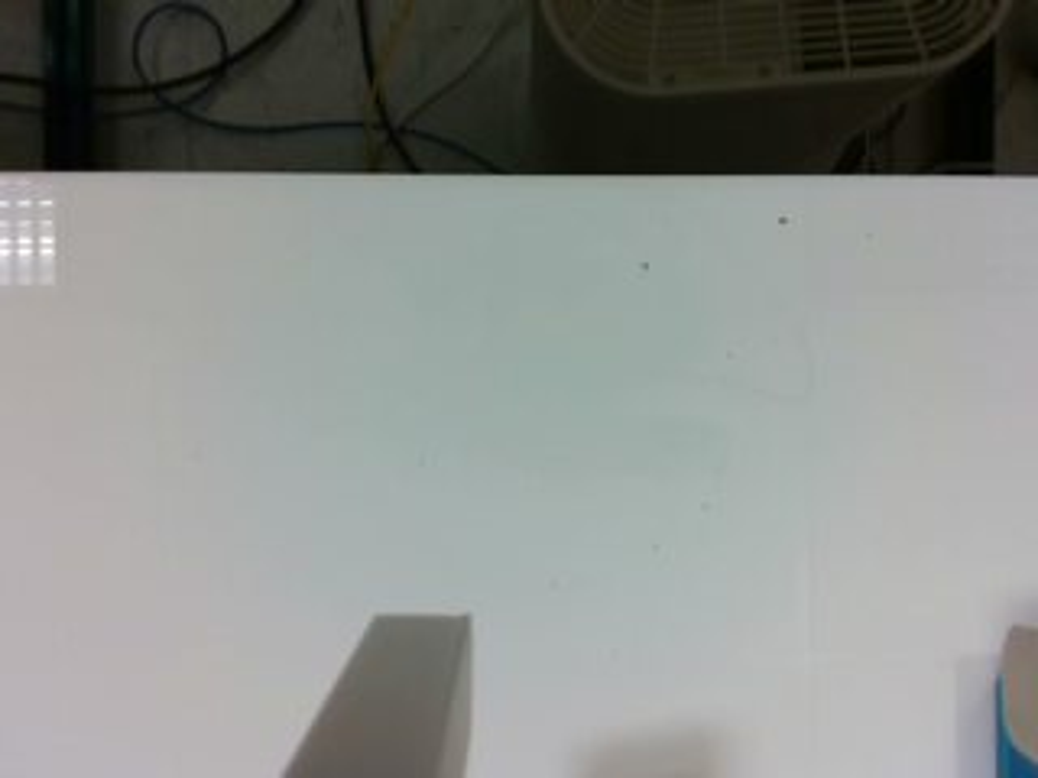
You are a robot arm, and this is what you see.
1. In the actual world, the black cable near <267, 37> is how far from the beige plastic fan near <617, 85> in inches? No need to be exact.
25 inches
